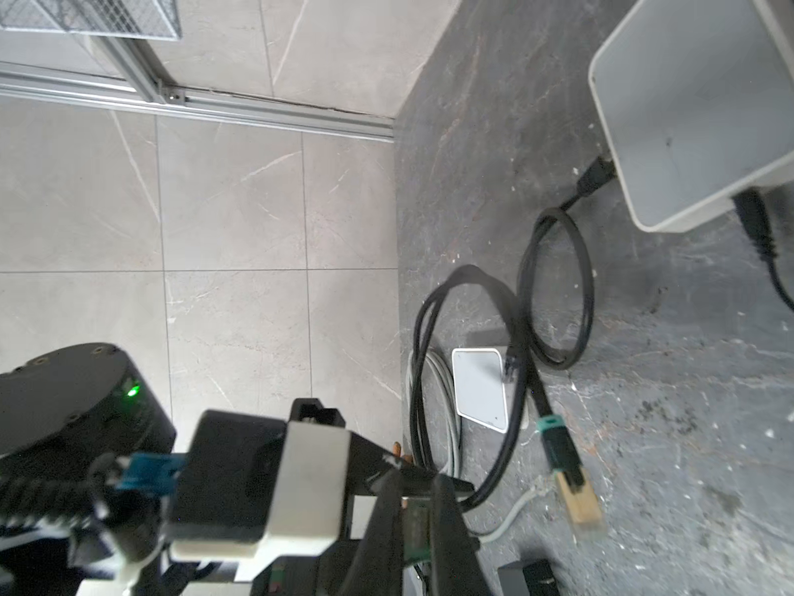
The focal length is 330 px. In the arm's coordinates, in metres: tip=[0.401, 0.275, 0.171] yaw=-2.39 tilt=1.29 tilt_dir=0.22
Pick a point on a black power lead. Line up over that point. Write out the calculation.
Black power lead: pixel (748, 201)
Going straight down, the gripper lands at: (754, 427)
Offset right in the picture ≈ 0.010 m
Offset up in the picture ≈ 0.087 m
Picture right, in the arm's axes = (cos(yaw), sin(yaw)) = (cos(-2.39), sin(-2.39)) = (-0.731, -0.683)
Picture up, in the arm's axes = (-sin(yaw), cos(yaw)) = (0.683, -0.731)
Move = offset right × picture right + offset up × picture up = 0.010 × (-0.731, -0.683) + 0.087 × (0.683, -0.731) = (0.052, -0.070) m
New position = tip + move = (0.401, 0.275) + (0.052, -0.070) = (0.453, 0.205) m
Length of the move = √(0.052² + (-0.070)²) = 0.087 m
Lined up before the move (within 0.02 m)? 0.087 ≥ 0.02, so no
